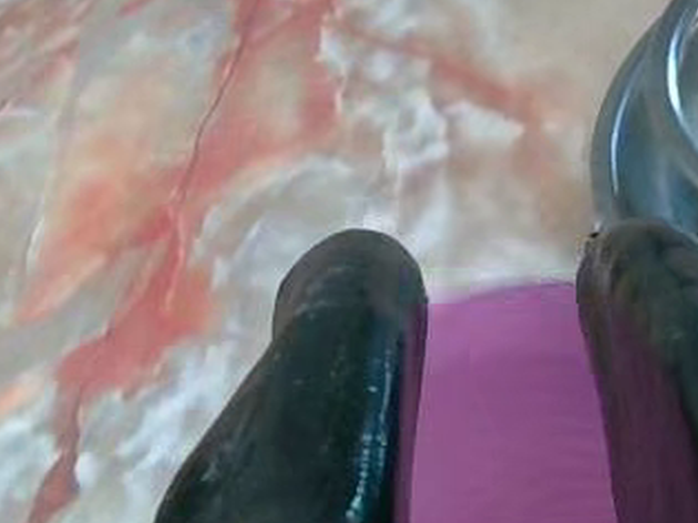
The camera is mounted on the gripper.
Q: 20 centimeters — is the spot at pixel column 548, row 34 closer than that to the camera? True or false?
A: False
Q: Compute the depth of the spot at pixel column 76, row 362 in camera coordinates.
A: Approximately 31.8 centimeters
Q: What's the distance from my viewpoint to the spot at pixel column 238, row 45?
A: Approximately 43.2 centimeters
